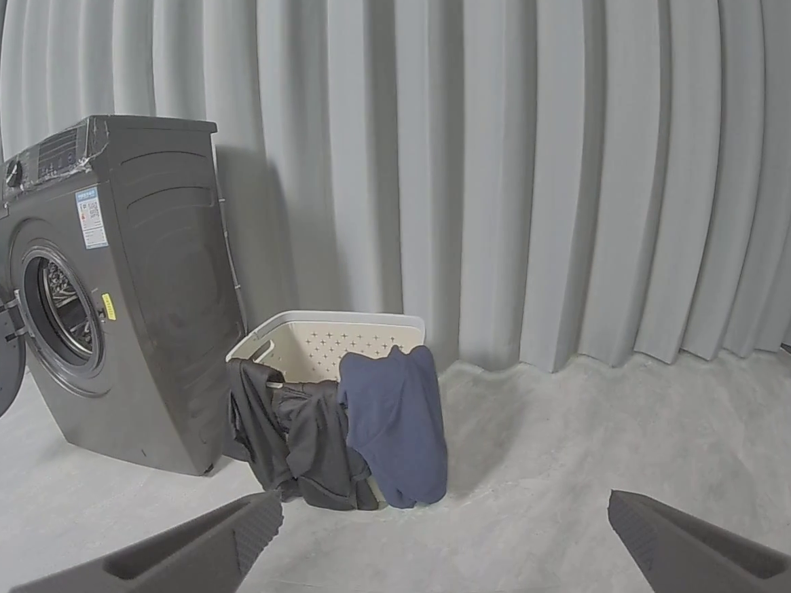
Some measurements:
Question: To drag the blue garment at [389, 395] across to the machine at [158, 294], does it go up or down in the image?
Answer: up

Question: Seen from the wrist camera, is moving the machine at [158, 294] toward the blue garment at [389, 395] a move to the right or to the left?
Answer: right

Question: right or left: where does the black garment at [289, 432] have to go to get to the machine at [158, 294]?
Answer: left

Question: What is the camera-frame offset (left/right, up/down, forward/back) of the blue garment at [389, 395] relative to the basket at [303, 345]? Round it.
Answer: right by 26 centimetres; down by 6 centimetres; back by 30 centimetres

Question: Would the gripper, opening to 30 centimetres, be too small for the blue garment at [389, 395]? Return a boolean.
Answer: false

